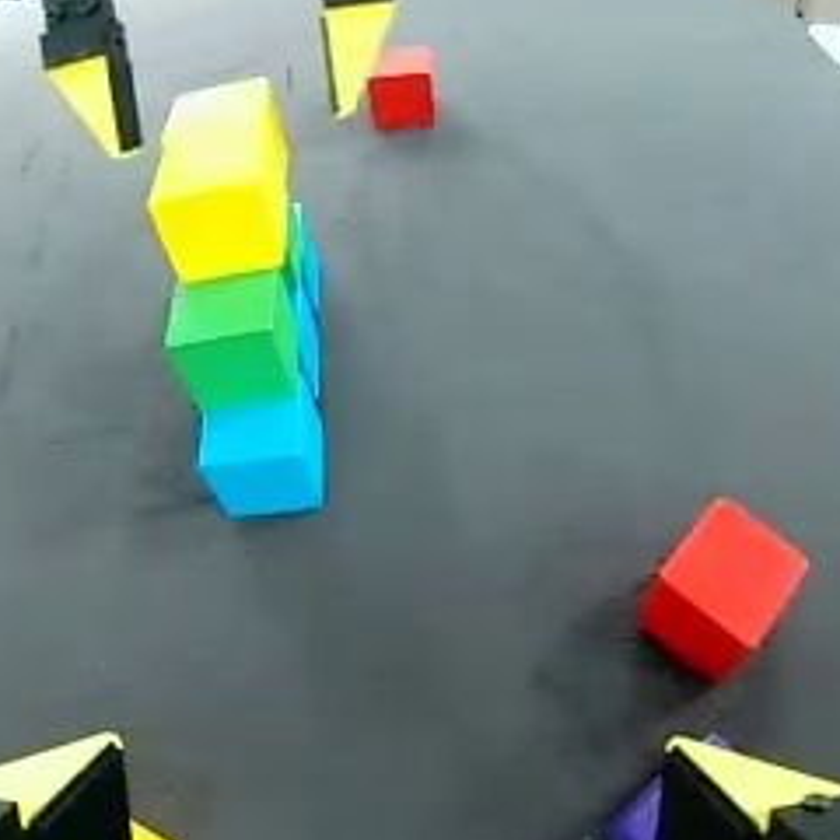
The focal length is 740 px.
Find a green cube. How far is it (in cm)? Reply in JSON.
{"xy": [229, 334], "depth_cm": 18.4}
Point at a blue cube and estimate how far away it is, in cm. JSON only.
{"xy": [260, 463], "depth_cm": 20.2}
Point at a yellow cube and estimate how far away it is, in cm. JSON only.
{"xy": [222, 176], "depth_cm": 17.3}
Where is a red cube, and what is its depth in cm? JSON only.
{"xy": [726, 586], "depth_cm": 16.3}
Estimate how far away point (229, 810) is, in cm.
17.9
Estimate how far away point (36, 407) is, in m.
0.262
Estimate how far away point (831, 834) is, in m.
0.063
